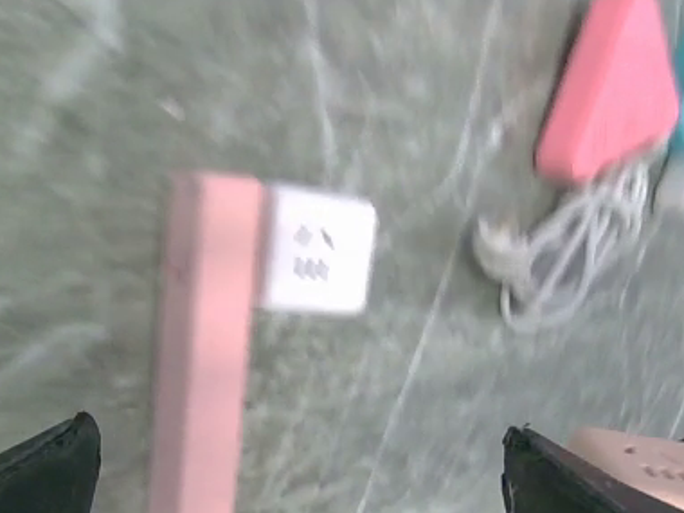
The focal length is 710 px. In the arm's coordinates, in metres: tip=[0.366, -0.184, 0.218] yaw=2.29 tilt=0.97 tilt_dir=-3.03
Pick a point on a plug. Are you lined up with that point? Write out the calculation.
Plug: at (683, 476)
Spot straight below the gripper: (16, 344)
Offset right in the picture: about 0.160 m
Offset up in the picture: about -0.036 m
Picture right, in the arm's axes = (cos(yaw), sin(yaw)) = (cos(2.29), sin(2.29)) = (-0.659, 0.752)
Picture up, in the arm's axes = (-sin(yaw), cos(yaw)) = (-0.752, -0.659)
Move = offset right * picture right + offset up * picture up = 0.160 * (-0.659, 0.752) + (-0.036) * (-0.752, -0.659) = (-0.078, 0.144) m
Goal = tip + move = (0.366, -0.184) + (-0.078, 0.144) = (0.288, -0.040) m
Length of the move = sqrt((-0.078)^2 + 0.144^2) = 0.164 m
Lined up (within 0.02 m)? 0.164 >= 0.02, so no
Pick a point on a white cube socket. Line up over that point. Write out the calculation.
White cube socket: at (323, 233)
Spot straight below the gripper: (16, 344)
Offset right in the picture: about 0.117 m
Offset up in the picture: about 0.049 m
Picture right, in the arm's axes = (cos(yaw), sin(yaw)) = (cos(2.29), sin(2.29)) = (-0.659, 0.752)
Picture up, in the arm's axes = (-sin(yaw), cos(yaw)) = (-0.752, -0.659)
Move = offset right * picture right + offset up * picture up = 0.117 * (-0.659, 0.752) + 0.049 * (-0.752, -0.659) = (-0.114, 0.056) m
Goal = tip + move = (0.366, -0.184) + (-0.114, 0.056) = (0.252, -0.128) m
Length of the move = sqrt((-0.114)^2 + 0.056^2) = 0.127 m
Lined up before moving (within 0.02 m)? 0.127 >= 0.02, so no
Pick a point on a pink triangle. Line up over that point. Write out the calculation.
Pink triangle: at (614, 107)
Spot straight below the gripper: (16, 344)
Offset right in the picture: about 0.385 m
Offset up in the picture: about 0.143 m
Picture right, in the arm's axes = (cos(yaw), sin(yaw)) = (cos(2.29), sin(2.29)) = (-0.659, 0.752)
Picture up, in the arm's axes = (-sin(yaw), cos(yaw)) = (-0.752, -0.659)
Move = offset right * picture right + offset up * picture up = 0.385 * (-0.659, 0.752) + 0.143 * (-0.752, -0.659) = (-0.361, 0.195) m
Goal = tip + move = (0.366, -0.184) + (-0.361, 0.195) = (0.005, 0.011) m
Length of the move = sqrt((-0.361)^2 + 0.195^2) = 0.410 m
Lined up before moving (within 0.02 m)? 0.410 >= 0.02, so no
